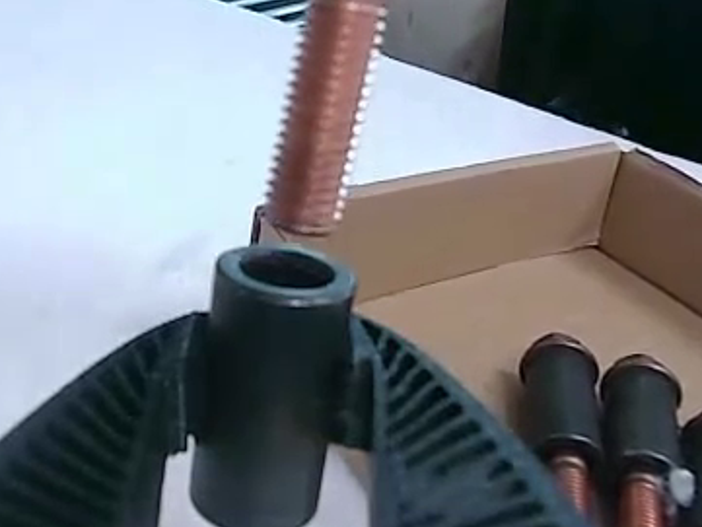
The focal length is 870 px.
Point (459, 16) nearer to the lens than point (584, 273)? nope
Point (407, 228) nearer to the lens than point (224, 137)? yep
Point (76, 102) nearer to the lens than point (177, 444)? nope
